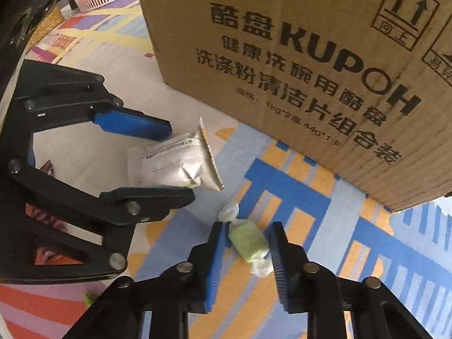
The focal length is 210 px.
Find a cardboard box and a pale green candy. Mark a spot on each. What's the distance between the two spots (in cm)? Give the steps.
Cardboard box: at (366, 53), depth ≈ 6.1 cm
Pale green candy: at (248, 240), depth ≈ 11.5 cm
Difference in the image plane ≈ 9.5 cm
Depth difference = 11.5 - 6.1 = 5.4 cm
Total distance = √(difference in the image plane² + depth difference²) = √(9.5² + 5.4²) = 10.9 cm
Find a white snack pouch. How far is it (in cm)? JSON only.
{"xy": [183, 160], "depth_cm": 11.9}
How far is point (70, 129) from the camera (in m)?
0.156
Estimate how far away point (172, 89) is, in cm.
17.5
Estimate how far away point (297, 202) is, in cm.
13.9
